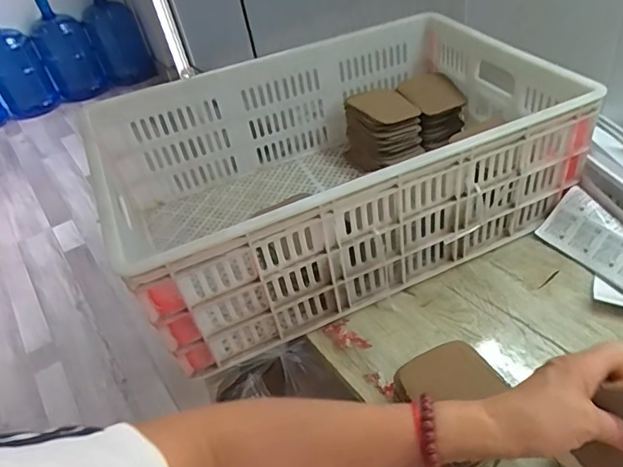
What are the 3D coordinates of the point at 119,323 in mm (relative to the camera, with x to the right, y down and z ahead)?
(-635, 305, 1705)

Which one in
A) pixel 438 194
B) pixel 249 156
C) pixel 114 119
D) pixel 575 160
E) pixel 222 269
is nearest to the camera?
pixel 222 269

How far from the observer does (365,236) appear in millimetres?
580

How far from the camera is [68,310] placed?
1814 millimetres

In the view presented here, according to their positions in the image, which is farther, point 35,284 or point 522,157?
point 35,284

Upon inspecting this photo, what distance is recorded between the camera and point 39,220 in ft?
7.81

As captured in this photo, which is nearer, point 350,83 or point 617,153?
point 617,153

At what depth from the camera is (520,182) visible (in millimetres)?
634

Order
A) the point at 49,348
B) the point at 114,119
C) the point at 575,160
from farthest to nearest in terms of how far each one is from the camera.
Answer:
the point at 49,348 → the point at 114,119 → the point at 575,160

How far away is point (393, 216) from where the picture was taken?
58.2 centimetres

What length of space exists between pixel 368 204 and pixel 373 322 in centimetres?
16.1

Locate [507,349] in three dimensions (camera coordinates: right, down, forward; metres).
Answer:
(0.231, 0.136, 0.549)

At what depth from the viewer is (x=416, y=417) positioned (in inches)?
12.49

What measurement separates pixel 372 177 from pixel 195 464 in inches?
13.03

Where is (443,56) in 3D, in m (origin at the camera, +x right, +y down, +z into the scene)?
(0.246, -0.323, 0.933)

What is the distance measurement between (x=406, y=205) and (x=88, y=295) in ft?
5.11

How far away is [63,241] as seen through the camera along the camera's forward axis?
7.400 feet

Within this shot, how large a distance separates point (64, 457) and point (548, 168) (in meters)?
0.63

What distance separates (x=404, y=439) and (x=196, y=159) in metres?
0.71

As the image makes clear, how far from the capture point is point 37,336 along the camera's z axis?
1.78 meters

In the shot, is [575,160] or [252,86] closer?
[575,160]

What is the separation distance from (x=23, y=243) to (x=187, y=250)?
2.04 meters

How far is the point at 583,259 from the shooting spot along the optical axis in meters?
0.63
